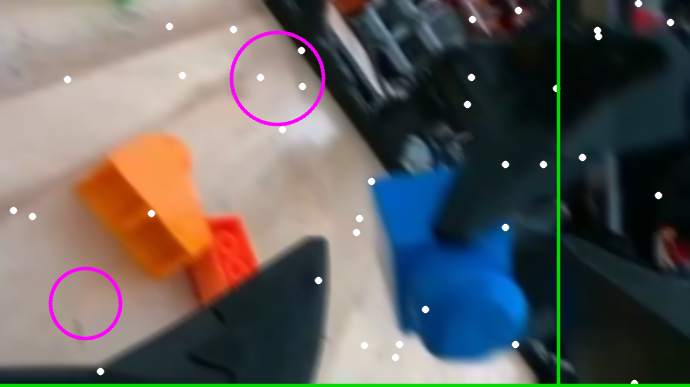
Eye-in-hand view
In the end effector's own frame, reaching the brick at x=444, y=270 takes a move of 0.003m right, 0.012m down and 0.014m forward.
